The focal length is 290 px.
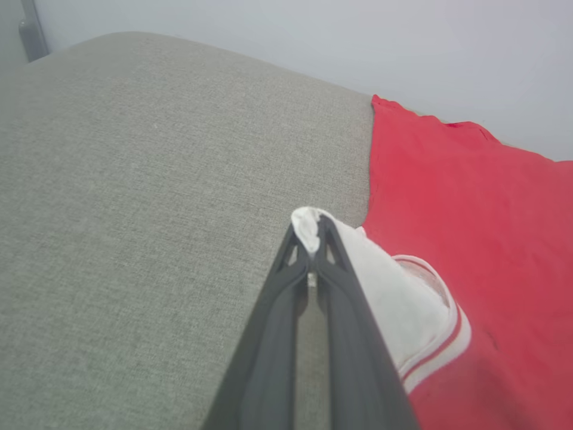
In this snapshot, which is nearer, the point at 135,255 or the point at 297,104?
the point at 135,255

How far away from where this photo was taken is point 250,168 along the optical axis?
0.261 meters

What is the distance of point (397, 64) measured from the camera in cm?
54.7

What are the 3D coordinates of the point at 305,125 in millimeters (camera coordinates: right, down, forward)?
(20, -100, 323)

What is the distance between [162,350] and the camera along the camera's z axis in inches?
6.72

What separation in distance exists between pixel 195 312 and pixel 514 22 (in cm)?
66.4

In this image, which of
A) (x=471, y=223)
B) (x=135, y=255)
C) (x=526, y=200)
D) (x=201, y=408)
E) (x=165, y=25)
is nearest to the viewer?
(x=201, y=408)

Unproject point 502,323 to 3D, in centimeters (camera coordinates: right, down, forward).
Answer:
(16.1, 8.3, 20.2)

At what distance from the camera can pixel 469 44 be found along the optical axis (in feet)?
1.612

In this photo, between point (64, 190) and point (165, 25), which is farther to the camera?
point (165, 25)

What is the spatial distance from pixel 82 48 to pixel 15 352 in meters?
0.373

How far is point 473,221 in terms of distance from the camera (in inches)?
10.49

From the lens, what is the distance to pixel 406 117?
38.0 cm

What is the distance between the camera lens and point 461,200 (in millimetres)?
282

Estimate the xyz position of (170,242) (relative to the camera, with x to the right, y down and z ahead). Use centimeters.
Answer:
(-7.7, 1.8, 20.7)

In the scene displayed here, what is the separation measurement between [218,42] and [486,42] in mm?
523

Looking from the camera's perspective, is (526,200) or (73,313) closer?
(73,313)

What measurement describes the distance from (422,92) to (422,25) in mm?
124

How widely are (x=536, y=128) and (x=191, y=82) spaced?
684mm

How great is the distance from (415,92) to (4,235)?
0.641m

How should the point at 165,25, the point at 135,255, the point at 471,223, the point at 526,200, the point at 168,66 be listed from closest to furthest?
the point at 135,255 → the point at 471,223 → the point at 526,200 → the point at 168,66 → the point at 165,25

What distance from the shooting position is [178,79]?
0.346m

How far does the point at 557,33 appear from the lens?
1.445 feet
